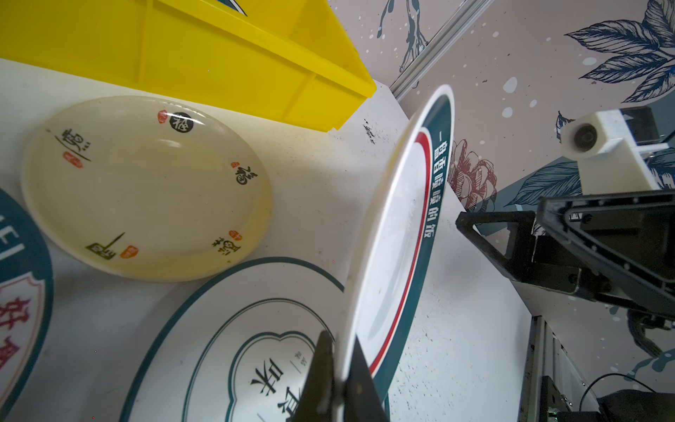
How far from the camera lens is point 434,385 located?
26.6cm

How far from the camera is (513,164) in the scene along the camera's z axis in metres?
0.607

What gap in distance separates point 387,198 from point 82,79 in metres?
0.266

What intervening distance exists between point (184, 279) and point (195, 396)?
6.4 centimetres

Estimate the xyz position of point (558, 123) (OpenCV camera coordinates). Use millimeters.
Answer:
(508, -176, 541)

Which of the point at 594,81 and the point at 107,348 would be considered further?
the point at 594,81

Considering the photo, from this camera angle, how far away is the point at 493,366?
35.9 centimetres

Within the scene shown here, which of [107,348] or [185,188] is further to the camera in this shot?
[185,188]

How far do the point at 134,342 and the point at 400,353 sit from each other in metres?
0.178

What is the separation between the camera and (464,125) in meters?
0.679

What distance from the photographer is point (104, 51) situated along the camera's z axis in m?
0.180

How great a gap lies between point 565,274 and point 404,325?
13.9 centimetres

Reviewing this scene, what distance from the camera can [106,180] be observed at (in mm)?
164

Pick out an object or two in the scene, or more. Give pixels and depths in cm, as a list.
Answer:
- yellowish plate (146, 187): 17.9 cm

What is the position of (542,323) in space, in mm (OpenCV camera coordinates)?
(502, 268, 575)

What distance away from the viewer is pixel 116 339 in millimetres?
133

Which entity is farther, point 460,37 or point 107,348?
point 460,37

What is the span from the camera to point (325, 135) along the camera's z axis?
37.5 cm
